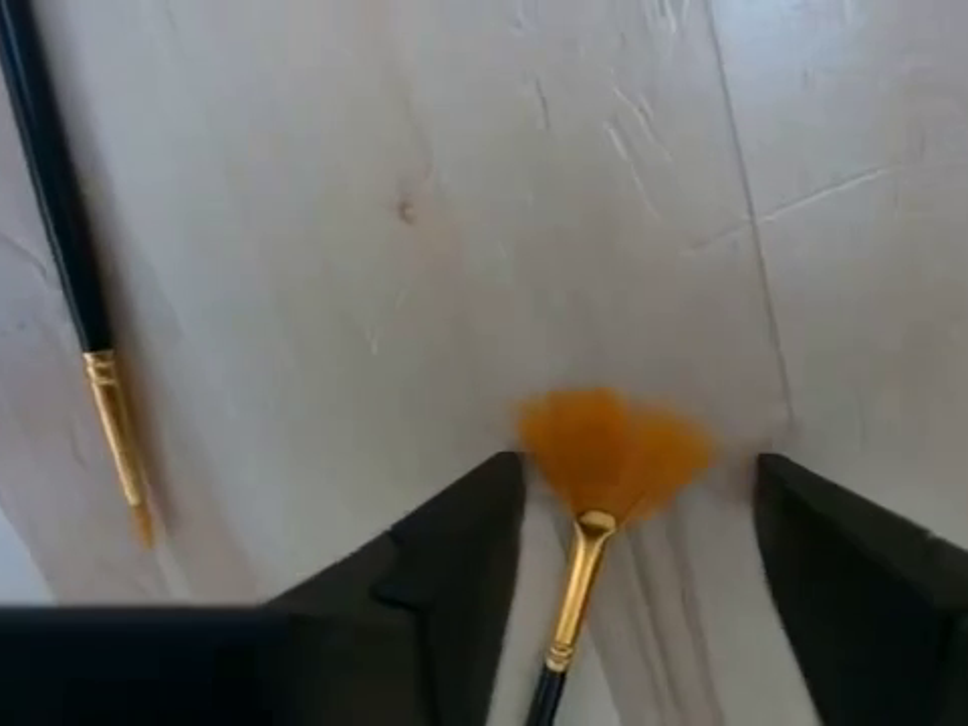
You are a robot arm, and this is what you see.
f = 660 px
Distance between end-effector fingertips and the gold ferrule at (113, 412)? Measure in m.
0.084 m in a straight line.
